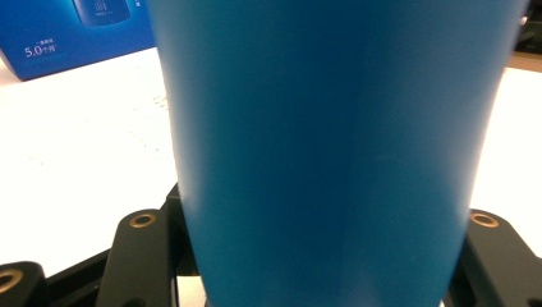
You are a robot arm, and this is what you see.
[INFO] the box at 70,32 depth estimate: 36.2 centimetres
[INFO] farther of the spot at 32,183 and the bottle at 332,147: The spot at 32,183
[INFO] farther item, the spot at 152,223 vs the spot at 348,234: The spot at 152,223
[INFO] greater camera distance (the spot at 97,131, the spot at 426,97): The spot at 97,131
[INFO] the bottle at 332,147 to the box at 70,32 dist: 44.8 centimetres
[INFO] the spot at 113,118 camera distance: 25.4 centimetres
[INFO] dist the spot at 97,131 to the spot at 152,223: 19.9 centimetres
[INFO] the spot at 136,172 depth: 18.7 centimetres
